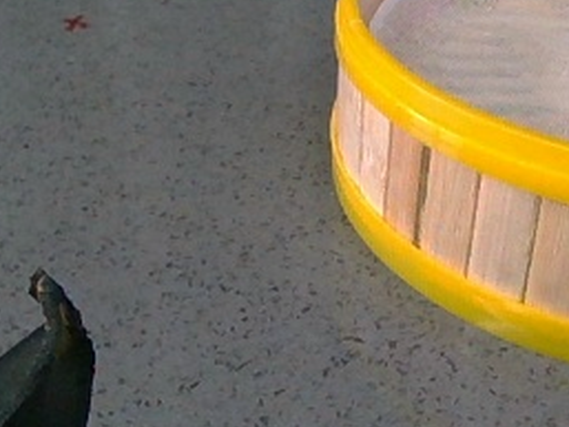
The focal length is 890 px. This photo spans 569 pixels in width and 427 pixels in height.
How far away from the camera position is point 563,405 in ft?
0.76

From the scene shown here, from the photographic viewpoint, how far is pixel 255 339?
0.840 ft

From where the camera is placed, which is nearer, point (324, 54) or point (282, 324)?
point (282, 324)

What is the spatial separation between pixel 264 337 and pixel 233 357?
11 mm

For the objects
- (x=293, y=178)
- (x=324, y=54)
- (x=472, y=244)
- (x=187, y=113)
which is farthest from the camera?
(x=324, y=54)

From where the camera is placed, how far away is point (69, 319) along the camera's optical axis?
3.86 inches

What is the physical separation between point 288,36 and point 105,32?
0.291ft

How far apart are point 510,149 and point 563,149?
13mm

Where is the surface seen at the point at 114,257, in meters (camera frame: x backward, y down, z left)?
(-0.288, 0.014, 0.053)

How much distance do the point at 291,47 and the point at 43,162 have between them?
0.446ft

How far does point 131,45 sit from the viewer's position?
0.42 meters

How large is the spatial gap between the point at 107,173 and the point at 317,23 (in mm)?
159

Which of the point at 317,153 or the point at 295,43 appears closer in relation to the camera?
the point at 317,153

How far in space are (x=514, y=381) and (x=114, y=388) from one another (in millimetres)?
108

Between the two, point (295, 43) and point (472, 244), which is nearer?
point (472, 244)

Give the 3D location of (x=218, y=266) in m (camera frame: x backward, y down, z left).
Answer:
(-0.284, 0.016, 0.020)

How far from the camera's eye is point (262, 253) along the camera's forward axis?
0.29 m

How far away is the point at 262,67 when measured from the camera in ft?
1.31

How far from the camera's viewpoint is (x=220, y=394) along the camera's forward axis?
0.784 feet

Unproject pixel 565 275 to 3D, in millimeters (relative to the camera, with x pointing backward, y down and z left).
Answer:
(-230, 17, -75)

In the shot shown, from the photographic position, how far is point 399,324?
26.0 centimetres

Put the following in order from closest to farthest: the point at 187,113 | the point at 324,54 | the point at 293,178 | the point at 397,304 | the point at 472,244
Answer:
the point at 472,244
the point at 397,304
the point at 293,178
the point at 187,113
the point at 324,54

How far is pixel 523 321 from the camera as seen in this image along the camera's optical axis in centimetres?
24.3
